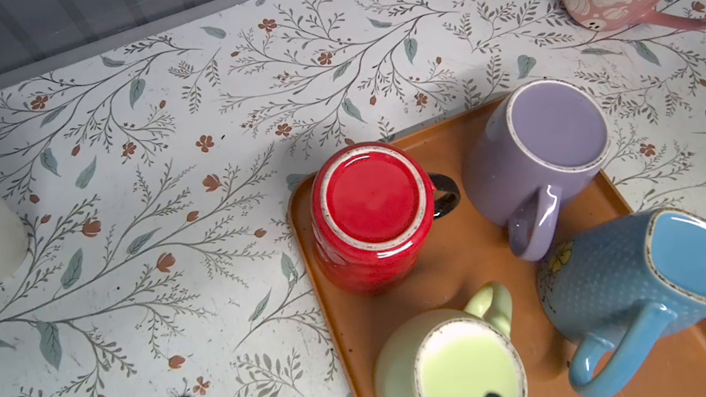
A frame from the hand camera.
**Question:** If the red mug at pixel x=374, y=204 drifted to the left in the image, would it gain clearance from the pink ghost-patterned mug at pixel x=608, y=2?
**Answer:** yes

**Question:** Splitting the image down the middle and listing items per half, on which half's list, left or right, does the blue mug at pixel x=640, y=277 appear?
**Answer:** right

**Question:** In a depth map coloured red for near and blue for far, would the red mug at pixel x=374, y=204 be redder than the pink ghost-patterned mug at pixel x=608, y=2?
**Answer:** yes

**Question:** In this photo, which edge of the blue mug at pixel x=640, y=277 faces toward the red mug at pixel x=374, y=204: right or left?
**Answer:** left

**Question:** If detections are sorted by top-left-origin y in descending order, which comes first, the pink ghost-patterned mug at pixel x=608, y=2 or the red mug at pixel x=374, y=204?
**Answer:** the red mug

